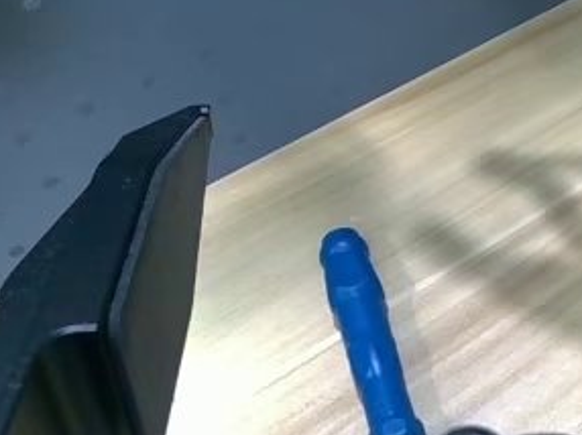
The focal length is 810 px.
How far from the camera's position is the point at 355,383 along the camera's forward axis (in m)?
0.29

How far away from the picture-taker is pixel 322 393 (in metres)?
0.29

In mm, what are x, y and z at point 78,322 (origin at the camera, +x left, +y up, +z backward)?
(21, -10, -84)

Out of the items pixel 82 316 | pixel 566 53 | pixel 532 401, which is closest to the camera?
pixel 82 316

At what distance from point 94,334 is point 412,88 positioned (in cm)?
30.7

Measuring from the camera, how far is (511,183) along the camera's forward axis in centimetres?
33.5

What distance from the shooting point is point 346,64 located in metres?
0.34

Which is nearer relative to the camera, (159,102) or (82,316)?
(82,316)

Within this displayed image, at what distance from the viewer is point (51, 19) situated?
26.8cm

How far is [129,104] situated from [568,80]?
7.98 inches

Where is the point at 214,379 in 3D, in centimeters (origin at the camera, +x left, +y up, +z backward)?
(2.6, -5.6, -30.0)

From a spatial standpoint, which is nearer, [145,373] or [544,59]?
[145,373]

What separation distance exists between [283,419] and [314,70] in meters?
0.14

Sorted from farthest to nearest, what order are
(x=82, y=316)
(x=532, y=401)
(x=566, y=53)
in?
(x=566, y=53) > (x=532, y=401) > (x=82, y=316)

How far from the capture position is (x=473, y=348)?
0.951 ft

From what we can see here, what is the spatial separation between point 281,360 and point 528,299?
3.69 inches

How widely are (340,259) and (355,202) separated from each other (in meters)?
0.04

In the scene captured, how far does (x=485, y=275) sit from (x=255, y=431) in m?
0.10

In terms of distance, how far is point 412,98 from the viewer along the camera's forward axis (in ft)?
1.21

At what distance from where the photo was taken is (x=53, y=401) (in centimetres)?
8.5

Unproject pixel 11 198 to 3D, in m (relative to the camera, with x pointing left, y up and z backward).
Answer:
(0.099, 0.008, -0.306)

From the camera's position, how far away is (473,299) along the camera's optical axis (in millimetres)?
303

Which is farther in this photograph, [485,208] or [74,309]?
[485,208]
